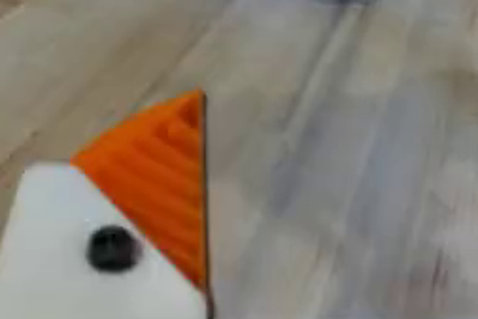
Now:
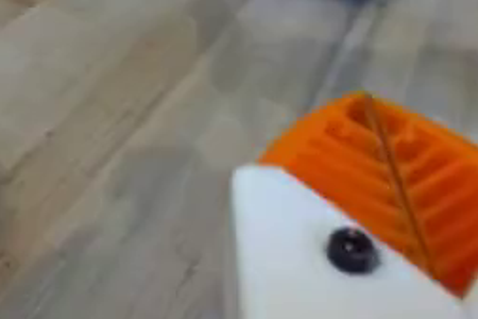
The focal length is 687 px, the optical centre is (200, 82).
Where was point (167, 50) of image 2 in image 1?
[153, 48]
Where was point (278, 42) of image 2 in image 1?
[264, 40]
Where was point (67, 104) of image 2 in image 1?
[52, 104]
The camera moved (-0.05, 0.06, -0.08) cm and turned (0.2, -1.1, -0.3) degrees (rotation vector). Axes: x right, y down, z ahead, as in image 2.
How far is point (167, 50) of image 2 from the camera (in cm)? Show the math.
Match in image 1: (153, 48)
Lens distortion: small
Without the rotation = (153, 48) rotated by (-0.2, 1.1, 0.3) degrees = (166, 50)
Shift in x = 166 − 167 = -1 px, too small to triangulate
Estimated depth ≈ 51.0 cm
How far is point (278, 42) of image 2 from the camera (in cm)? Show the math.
Match in image 1: (264, 40)
Lens distortion: small
Without the rotation = (264, 40) rotated by (-0.2, 1.1, 0.3) degrees = (278, 43)
Shift in y = 43 − 42 = 1 px, too small to triangulate
Estimated depth ≈ 54.2 cm
